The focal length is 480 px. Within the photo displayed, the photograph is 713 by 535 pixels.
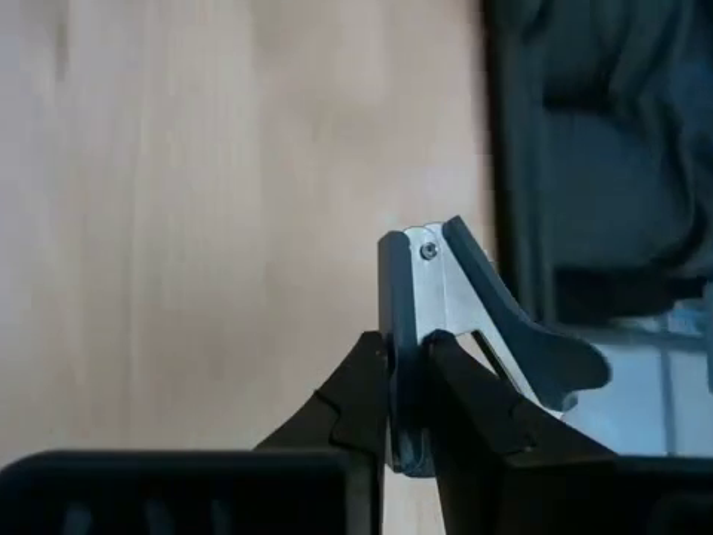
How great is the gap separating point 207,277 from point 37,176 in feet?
0.152

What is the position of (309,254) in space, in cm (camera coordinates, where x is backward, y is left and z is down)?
(-14.9, 1.4, -0.4)

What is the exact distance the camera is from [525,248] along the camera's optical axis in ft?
0.638

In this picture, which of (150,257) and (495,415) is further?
(150,257)

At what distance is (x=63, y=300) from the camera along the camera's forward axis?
0.115 metres

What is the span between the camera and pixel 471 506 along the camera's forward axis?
0.216 ft

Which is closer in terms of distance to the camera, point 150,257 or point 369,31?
point 150,257

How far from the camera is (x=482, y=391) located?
76mm

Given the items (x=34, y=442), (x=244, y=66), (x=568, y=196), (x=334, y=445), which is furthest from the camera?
(x=568, y=196)

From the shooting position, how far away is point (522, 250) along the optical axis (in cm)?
19.4

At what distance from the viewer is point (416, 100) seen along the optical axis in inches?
6.88

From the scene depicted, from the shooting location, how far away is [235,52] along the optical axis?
140 mm

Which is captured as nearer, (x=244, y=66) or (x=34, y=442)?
(x=34, y=442)

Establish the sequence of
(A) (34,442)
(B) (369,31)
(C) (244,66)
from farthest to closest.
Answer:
1. (B) (369,31)
2. (C) (244,66)
3. (A) (34,442)

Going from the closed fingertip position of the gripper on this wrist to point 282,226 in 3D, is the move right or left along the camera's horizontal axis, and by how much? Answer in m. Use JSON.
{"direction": "left", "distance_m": 0.032}

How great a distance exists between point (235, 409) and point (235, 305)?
0.096 ft

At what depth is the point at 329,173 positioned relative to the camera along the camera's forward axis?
0.154 metres

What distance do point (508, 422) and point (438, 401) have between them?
17mm

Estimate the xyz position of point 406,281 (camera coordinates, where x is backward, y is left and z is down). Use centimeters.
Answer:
(-11.1, -1.1, 0.3)

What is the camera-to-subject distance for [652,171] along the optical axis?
1.742 feet

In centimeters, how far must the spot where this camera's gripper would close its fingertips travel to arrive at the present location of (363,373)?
2.8

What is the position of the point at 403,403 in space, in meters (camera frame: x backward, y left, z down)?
(-0.098, -0.010, 0.028)

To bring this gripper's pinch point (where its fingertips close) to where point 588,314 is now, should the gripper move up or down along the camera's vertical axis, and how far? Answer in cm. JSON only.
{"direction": "down", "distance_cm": 3.9}

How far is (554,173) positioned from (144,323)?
17.79 inches

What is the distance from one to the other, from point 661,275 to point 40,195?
734mm

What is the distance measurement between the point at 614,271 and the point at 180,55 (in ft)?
1.975

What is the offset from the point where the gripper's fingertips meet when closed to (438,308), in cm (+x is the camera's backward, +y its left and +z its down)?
(-0.3, -0.9, -1.1)
